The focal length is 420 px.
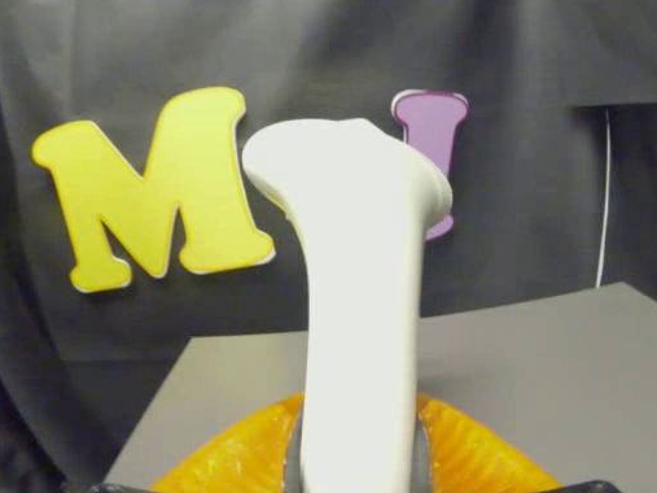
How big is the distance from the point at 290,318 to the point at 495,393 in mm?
452

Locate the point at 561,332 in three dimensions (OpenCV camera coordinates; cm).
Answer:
(22.9, 10.1, 36.0)

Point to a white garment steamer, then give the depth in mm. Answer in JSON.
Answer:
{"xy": [357, 301], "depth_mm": 128}

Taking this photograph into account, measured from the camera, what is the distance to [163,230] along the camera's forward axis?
1.991 ft

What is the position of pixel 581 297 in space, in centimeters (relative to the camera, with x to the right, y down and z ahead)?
(29.4, 7.3, 42.3)

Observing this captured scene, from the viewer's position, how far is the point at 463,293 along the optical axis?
78.2 centimetres

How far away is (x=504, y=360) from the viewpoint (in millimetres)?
336

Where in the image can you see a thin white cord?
(607, 197)

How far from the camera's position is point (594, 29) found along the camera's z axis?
0.452m

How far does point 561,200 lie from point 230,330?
0.644 meters

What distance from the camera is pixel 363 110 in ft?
2.039

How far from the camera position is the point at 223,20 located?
534 mm

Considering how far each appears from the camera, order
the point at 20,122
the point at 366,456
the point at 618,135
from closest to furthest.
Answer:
1. the point at 366,456
2. the point at 20,122
3. the point at 618,135

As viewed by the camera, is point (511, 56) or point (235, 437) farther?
point (511, 56)

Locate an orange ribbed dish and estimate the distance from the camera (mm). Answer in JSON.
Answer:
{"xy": [480, 463], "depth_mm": 92}

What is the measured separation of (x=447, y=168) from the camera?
684 mm

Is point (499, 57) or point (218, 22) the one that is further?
point (499, 57)

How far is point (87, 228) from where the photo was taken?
576mm

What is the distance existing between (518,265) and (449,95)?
396 mm

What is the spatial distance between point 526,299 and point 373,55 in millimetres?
606
